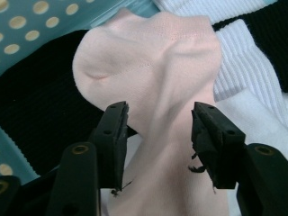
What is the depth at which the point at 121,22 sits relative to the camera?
127mm

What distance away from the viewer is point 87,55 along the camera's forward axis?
0.400 feet

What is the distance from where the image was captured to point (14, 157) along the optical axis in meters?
0.128

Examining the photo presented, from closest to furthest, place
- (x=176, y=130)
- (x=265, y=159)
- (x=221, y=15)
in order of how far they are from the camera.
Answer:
(x=265, y=159), (x=176, y=130), (x=221, y=15)

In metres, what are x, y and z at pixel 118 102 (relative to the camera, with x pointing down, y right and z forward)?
(-0.004, -0.016, 0.122)

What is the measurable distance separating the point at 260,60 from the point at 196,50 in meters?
0.042

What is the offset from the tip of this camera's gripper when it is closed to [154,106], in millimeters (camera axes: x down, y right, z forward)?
(-8, -3, 6)

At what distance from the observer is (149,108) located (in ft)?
0.402

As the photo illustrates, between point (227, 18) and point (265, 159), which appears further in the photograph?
point (227, 18)

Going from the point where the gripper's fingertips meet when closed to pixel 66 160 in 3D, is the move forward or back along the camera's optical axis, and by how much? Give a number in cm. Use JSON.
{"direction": "back", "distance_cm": 5.0}

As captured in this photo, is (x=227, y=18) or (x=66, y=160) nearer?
(x=66, y=160)

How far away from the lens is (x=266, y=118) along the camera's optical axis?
0.398ft

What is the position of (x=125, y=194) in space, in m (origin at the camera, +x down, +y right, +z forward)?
(0.054, -0.011, 0.121)

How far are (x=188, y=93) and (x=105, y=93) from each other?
0.052m

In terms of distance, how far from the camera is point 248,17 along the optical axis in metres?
0.134

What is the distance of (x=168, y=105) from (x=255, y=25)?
84mm

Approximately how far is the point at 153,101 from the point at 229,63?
55mm

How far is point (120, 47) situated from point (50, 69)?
0.171ft

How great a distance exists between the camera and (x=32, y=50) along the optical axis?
0.131 metres

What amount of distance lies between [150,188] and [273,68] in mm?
107

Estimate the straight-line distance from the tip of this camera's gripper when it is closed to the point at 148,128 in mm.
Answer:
10

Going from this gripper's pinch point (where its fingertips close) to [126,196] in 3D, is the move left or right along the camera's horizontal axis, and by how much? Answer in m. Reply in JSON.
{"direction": "left", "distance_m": 0.020}

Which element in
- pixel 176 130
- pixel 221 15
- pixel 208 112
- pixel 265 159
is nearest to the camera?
pixel 265 159

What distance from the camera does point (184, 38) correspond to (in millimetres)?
122

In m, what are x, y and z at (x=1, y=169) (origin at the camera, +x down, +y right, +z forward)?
(0.036, -0.083, 0.113)

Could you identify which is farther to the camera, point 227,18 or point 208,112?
point 227,18

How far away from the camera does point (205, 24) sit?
12.5 centimetres
